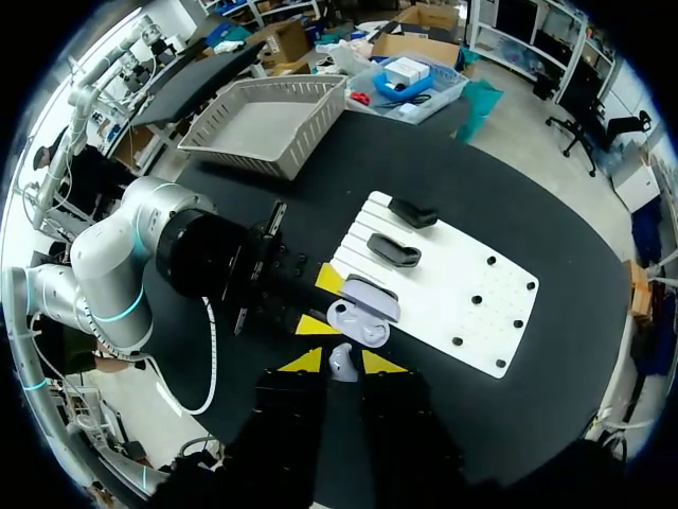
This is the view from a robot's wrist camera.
further back: the spot at pixel x=489, y=146 or the spot at pixel x=337, y=203: the spot at pixel x=489, y=146
depth to the spot at pixel x=423, y=170: 324 millimeters
lens-to-spot at pixel x=263, y=183 distance: 373 millimeters
the spot at pixel x=354, y=196 depth estimate: 333 millimeters
